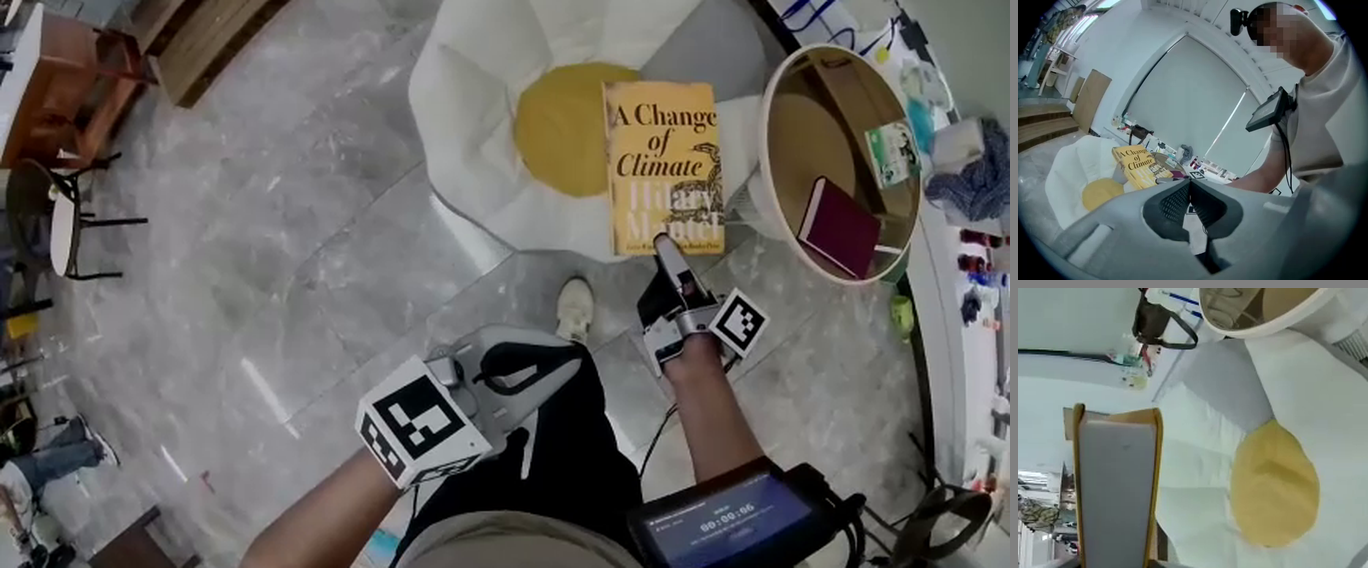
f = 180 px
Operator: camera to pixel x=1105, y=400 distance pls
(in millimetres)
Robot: 1440 mm
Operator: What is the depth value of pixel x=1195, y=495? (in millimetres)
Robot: 794 mm
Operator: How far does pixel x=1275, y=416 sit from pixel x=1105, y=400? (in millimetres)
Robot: 1270 mm
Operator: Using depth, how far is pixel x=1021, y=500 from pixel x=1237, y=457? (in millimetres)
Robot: 2764 mm
